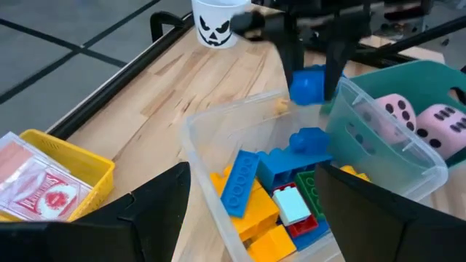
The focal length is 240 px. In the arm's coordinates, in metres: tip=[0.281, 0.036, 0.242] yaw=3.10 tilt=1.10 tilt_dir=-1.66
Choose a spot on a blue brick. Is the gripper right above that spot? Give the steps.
Blue brick: at (307, 85)
Where the gripper would land: (236, 248)
Gap right in the image ≈ 0.066 m
Gap up in the image ≈ 0.132 m
Image right, in the arm's axes = (cos(yaw), sin(yaw)) = (cos(3.10), sin(3.10)) = (-0.999, 0.042)
Image up, in the arm's axes = (-sin(yaw), cos(yaw)) = (-0.042, -0.999)
Move = gap right × image right + gap up × image up = 0.066 × (-0.999, 0.042) + 0.132 × (-0.042, -0.999) = (-0.071, -0.129) m
New position = tip + move = (0.281, 0.036) + (-0.071, -0.129) = (0.210, -0.093) m
Length of the move = √((-0.071)² + (-0.129)²) = 0.147 m
Lined up (within 0.02 m)? 0.147 ≥ 0.02, so no
